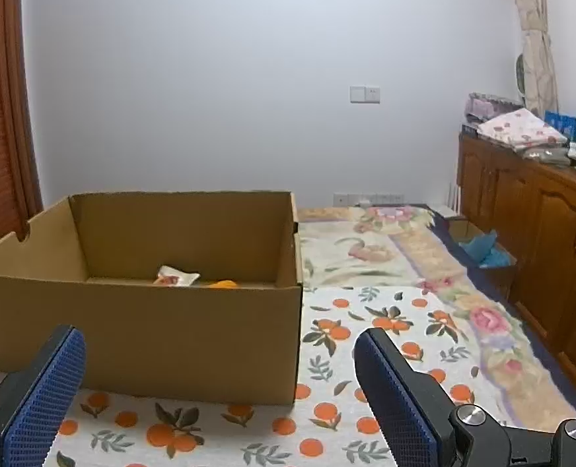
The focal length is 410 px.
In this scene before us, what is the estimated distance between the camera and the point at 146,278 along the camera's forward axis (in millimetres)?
538

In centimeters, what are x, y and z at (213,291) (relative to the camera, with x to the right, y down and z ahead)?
(-5.3, 4.1, 28.3)

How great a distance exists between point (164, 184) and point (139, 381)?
2057 millimetres

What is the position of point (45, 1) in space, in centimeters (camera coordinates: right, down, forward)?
(-136.5, -137.2, 177.8)

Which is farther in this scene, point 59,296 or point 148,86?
point 148,86

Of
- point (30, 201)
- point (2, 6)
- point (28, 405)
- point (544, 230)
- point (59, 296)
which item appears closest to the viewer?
point (28, 405)

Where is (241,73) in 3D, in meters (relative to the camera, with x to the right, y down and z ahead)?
(-0.230, -0.854, 2.045)

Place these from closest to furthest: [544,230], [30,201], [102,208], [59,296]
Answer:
[59,296] → [102,208] → [30,201] → [544,230]

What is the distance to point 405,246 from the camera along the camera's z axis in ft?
4.327

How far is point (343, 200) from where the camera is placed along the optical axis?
2.340m

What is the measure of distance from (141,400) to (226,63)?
2002 millimetres

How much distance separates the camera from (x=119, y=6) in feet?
6.054

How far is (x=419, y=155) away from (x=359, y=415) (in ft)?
7.058

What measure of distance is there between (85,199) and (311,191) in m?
1.876

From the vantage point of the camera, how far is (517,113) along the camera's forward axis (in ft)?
5.834

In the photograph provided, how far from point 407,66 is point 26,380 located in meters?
2.326

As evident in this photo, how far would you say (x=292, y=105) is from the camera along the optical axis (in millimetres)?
2128

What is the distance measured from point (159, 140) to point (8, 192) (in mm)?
1100

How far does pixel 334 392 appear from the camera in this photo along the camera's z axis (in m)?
0.352

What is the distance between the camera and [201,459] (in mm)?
275

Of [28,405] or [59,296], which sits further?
[59,296]

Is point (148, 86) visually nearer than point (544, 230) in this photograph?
No

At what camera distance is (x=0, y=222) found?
3.624ft
